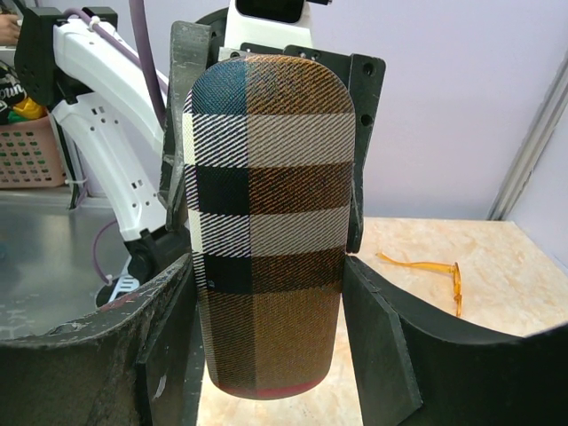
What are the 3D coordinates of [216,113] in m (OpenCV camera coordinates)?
(-0.021, -0.032, 0.108)

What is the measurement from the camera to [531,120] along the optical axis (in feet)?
2.51

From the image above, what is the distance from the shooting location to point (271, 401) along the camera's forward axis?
1.489 feet

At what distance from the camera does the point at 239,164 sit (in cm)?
11.2

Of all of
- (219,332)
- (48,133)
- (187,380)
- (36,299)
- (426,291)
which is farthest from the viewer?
(48,133)

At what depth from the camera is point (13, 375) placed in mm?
46

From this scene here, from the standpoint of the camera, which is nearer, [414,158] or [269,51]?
[269,51]

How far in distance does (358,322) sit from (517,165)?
0.88m

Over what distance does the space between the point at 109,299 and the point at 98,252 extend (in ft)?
0.43

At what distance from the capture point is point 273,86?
10.7cm

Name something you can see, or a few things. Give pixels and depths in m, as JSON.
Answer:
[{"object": "amber sunglasses", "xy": [426, 265], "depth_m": 0.692}]

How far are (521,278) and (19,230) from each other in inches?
39.82

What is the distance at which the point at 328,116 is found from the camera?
0.374 ft

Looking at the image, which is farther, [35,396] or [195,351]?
[195,351]

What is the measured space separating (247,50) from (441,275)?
2.003 feet

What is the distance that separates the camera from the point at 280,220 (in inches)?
4.71

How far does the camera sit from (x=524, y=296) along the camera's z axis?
2.117 feet

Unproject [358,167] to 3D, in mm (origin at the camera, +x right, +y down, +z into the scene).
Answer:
(39, -25, 179)
